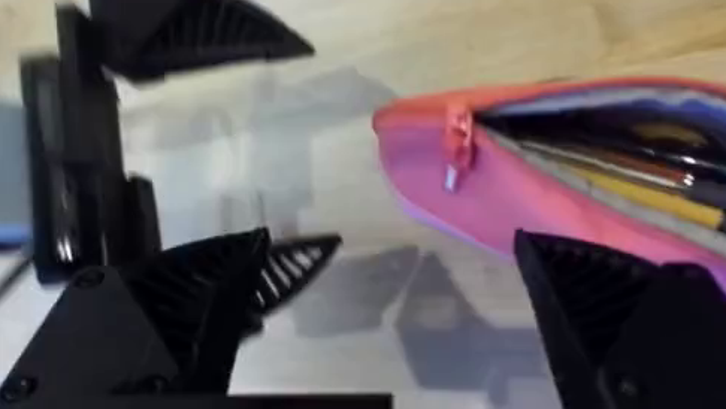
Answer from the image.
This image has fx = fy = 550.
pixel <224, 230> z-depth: 42.3 cm
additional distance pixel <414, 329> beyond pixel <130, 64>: 8.1 cm
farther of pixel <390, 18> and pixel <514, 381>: pixel <390, 18>
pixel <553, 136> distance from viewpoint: 29.0 cm
